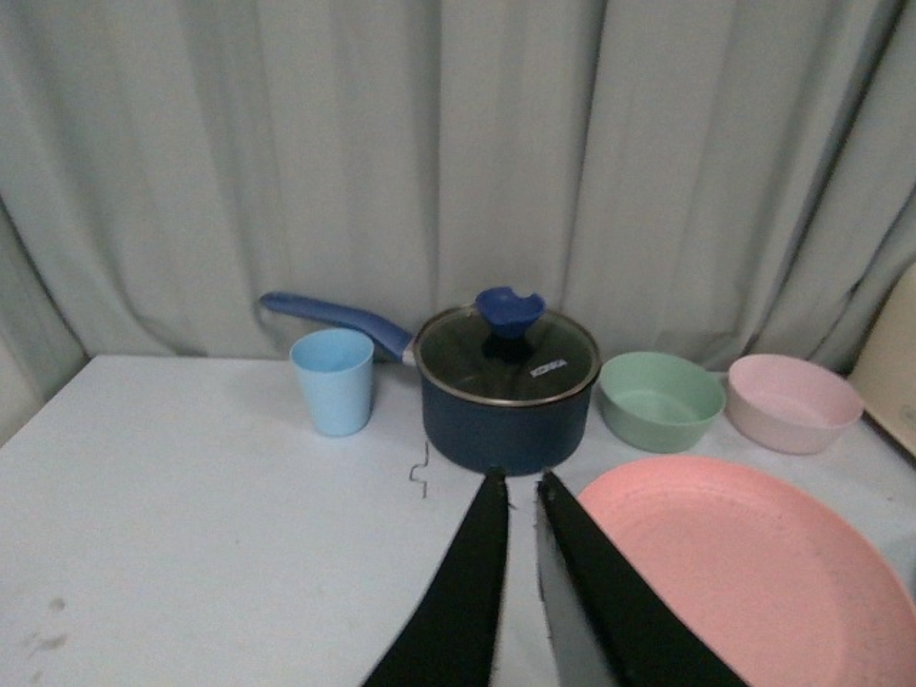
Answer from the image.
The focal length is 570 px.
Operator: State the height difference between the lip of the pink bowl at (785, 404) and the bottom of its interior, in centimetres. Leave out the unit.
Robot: 4
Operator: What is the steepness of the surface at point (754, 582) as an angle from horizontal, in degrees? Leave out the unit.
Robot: 4
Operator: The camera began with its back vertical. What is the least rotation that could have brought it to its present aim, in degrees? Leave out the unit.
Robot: 33
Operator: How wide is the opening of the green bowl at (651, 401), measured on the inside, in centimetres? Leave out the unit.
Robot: 11
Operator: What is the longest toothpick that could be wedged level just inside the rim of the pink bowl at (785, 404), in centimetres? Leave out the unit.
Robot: 11
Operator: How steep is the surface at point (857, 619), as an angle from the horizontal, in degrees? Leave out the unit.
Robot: 34
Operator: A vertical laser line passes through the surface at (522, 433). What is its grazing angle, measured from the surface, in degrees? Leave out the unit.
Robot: 4
